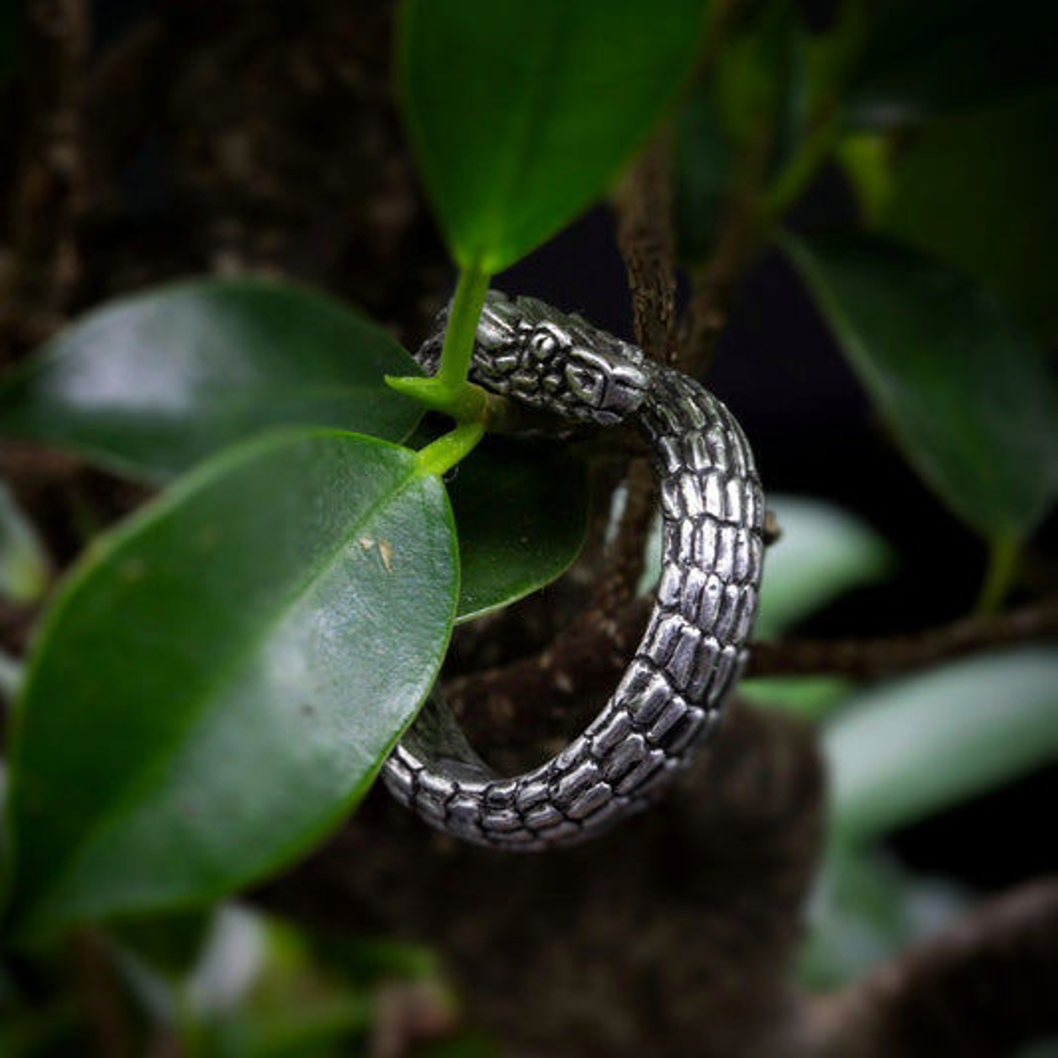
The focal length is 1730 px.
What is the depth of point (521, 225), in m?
0.07
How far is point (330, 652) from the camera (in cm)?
7.2
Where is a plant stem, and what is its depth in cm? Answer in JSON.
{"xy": [463, 328], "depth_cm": 7.4}
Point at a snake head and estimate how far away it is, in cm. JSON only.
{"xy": [556, 362], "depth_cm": 7.4}
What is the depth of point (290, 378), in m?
0.12
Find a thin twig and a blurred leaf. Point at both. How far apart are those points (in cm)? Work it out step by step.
Thin twig: at (656, 342), depth ≈ 7.5 cm
Blurred leaf: at (515, 521), depth ≈ 7.8 cm
Offset across the image ≈ 1.0 cm
Depth offset = 7.8 − 7.5 = 0.3 cm
Distance = √(offset across the image² + depth offset²) = √(1.0² + 0.3²) = 1.0 cm
